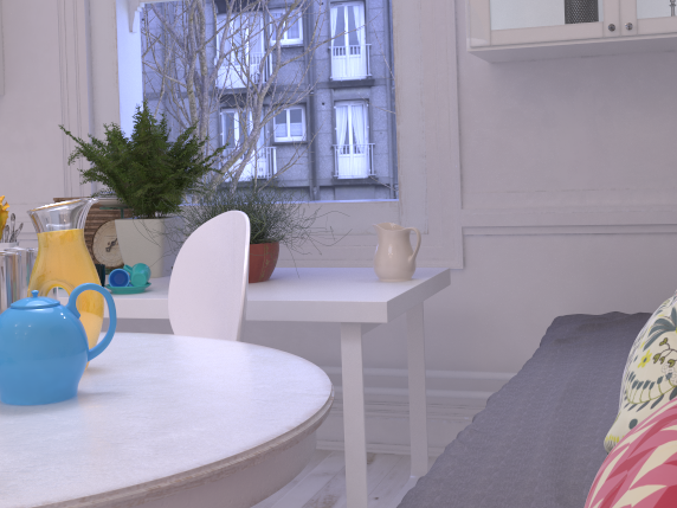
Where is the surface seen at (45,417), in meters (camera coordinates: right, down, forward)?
(-0.37, 0.21, 1.32)

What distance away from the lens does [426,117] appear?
337cm

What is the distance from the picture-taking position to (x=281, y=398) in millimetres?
1397

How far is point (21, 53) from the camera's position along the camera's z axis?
379 centimetres

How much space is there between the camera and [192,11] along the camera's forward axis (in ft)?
16.6

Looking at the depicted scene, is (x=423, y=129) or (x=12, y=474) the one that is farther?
(x=423, y=129)

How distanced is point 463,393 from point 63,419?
2.18 meters

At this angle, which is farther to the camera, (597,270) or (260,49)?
(260,49)

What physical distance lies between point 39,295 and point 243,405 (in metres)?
0.42

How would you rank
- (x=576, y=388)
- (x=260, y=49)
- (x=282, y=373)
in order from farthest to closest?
(x=260, y=49) → (x=576, y=388) → (x=282, y=373)

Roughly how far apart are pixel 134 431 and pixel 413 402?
1.95m

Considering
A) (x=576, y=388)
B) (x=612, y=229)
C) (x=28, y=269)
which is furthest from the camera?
(x=612, y=229)

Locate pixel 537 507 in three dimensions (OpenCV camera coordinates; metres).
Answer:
(0.26, 0.33, 1.40)

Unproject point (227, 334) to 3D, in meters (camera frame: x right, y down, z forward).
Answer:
(-0.24, 0.17, 2.25)

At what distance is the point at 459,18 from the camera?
3.30 meters

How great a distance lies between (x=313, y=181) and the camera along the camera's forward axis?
23.0 feet

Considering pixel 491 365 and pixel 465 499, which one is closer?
pixel 465 499

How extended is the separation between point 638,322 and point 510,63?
3.01 feet

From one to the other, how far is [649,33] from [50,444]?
2104 mm

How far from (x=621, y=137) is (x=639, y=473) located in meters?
2.57

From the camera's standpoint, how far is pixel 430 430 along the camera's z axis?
3446 millimetres

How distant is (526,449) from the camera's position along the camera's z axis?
167cm

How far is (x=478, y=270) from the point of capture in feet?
11.0
